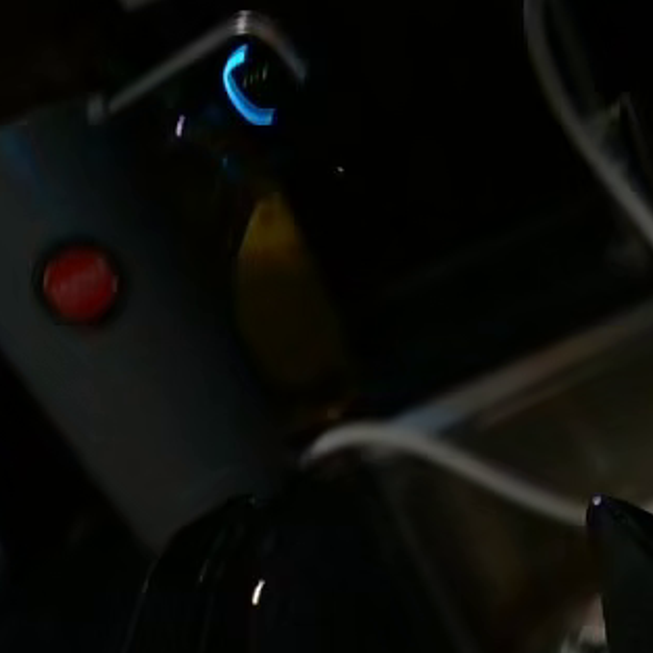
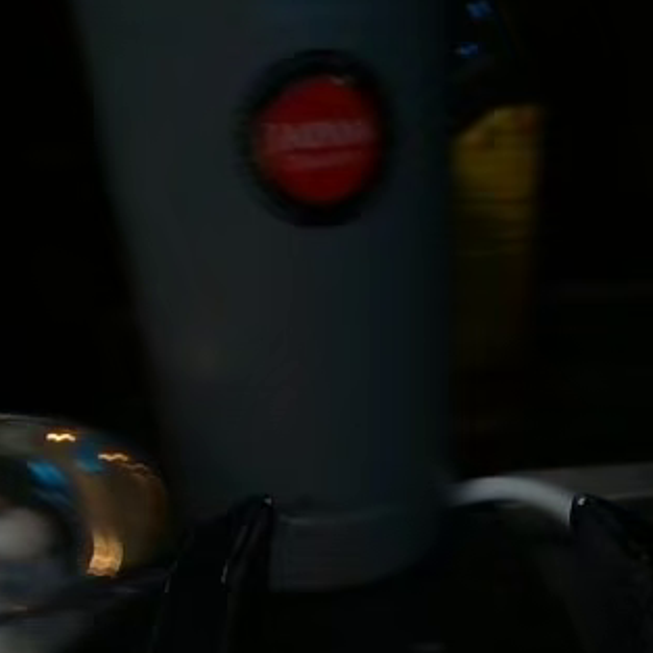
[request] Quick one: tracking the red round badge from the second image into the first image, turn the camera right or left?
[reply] Left
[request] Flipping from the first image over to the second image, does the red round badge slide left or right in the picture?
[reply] Right
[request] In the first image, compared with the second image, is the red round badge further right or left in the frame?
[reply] Left
